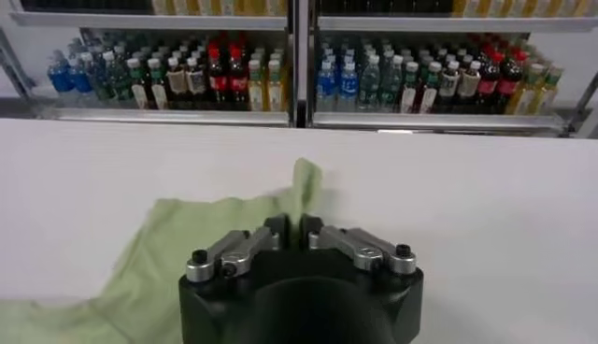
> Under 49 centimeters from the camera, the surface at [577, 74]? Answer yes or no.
no
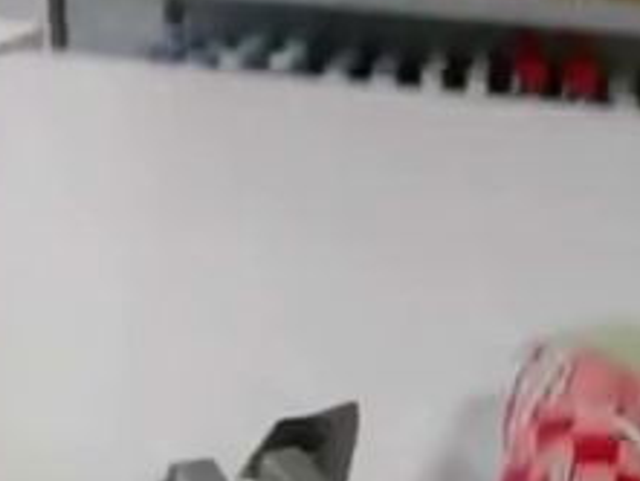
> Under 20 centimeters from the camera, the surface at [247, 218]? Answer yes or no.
no
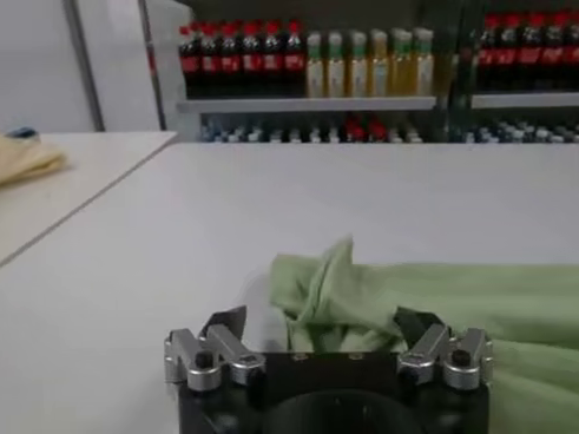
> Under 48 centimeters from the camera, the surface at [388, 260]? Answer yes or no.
yes
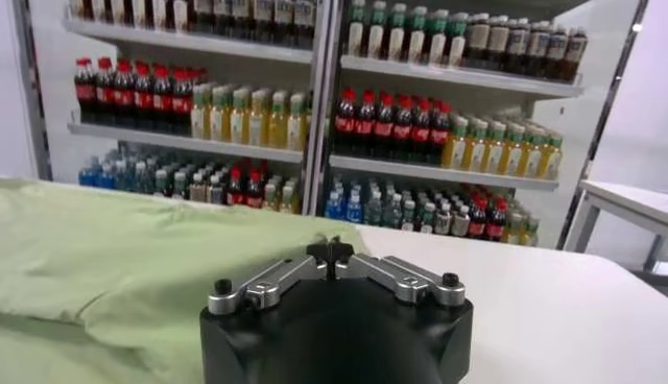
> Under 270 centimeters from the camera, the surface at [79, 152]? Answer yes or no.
yes
